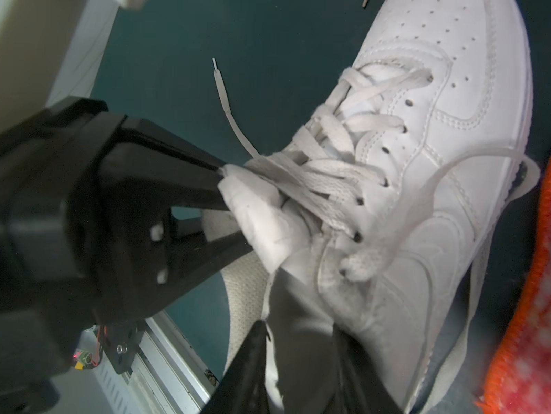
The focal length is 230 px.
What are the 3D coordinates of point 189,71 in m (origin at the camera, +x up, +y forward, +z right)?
(0.171, 0.323, -0.116)

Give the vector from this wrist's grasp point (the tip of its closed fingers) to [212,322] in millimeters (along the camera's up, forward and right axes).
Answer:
(-64, 160, -79)

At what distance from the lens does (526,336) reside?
0.12 metres

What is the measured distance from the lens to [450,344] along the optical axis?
146 mm

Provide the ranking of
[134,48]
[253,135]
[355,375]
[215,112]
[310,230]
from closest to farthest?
[355,375] → [310,230] → [253,135] → [215,112] → [134,48]

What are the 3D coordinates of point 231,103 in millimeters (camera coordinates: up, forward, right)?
(113, 274, -50)

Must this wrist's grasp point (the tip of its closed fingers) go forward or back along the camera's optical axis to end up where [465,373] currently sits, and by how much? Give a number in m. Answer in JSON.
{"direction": "forward", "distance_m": 0.046}

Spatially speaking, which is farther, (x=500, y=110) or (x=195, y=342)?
(x=195, y=342)

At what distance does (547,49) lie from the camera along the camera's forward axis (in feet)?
0.43

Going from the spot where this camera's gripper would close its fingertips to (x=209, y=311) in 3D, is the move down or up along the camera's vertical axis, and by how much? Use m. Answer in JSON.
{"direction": "down", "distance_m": 0.055}

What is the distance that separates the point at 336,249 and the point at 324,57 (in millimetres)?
201

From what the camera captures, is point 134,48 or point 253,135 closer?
point 253,135

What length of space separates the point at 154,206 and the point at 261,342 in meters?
0.06

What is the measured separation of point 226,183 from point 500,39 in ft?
0.48

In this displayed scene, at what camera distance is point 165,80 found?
1.150 ft

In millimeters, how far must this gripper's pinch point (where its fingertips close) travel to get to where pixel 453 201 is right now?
83

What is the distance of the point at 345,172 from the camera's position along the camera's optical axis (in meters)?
0.10

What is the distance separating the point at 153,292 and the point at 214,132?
21.6 centimetres

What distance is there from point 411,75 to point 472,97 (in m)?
0.03

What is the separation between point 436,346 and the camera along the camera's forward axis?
0.15 metres

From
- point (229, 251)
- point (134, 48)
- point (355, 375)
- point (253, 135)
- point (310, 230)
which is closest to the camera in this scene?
point (355, 375)

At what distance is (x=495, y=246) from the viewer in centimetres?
13.8

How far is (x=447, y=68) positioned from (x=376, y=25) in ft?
0.18

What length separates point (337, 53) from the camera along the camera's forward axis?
0.688 ft

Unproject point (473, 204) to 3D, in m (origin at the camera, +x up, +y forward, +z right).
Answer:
(0.001, 0.097, 0.089)

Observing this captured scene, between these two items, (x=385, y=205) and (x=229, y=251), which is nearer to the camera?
(x=385, y=205)

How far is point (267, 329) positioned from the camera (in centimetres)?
7.9
